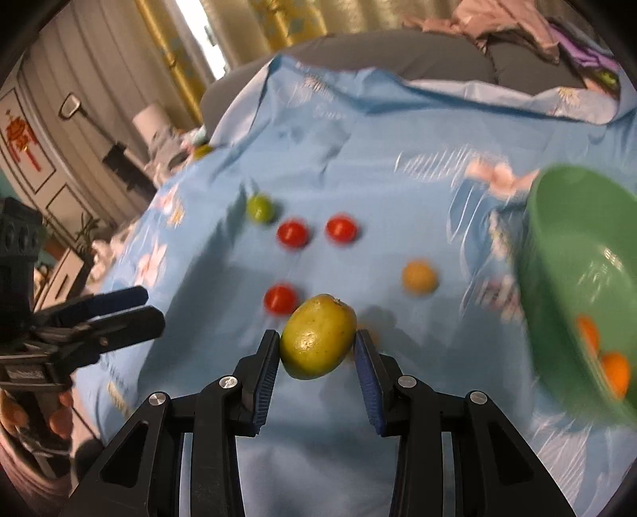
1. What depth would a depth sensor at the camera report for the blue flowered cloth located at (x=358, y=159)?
26.2 cm
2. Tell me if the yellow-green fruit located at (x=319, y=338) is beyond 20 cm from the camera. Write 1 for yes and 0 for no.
0
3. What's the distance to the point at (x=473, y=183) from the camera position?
18.5 cm
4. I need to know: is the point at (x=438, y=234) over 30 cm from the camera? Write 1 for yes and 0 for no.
0
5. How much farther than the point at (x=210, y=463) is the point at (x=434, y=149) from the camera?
23.7 cm
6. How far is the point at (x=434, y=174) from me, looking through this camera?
23.0 cm
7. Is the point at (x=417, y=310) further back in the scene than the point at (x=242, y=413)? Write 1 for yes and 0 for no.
1
